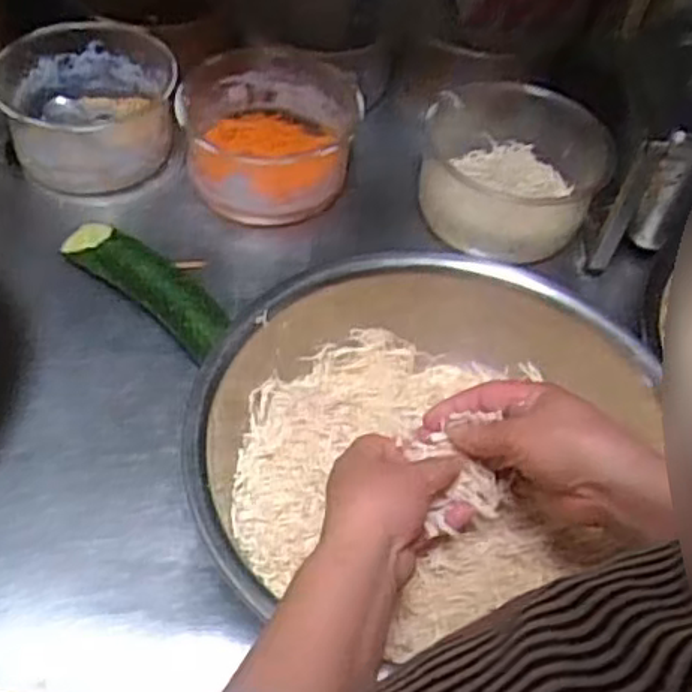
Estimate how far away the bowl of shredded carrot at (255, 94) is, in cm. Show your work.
Edges: (176, 112), (364, 112)
Physical span ~ 18.8 cm
Span in pixels = 364 - 176 = 188 px
Focal length ~ 870 px
Distance from the camera = focal length * physical span / span in pixels = 870 * 18.8 / 188 = 87.0 cm
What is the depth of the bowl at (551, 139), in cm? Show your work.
Edges: (418, 171), (612, 171)
Physical span ~ 19.0 cm
Span in pixels = 612 - 418 = 194 px
Distance from the camera = focal length * physical span / span in pixels = 870 * 19.0 / 194 = 85.2 cm
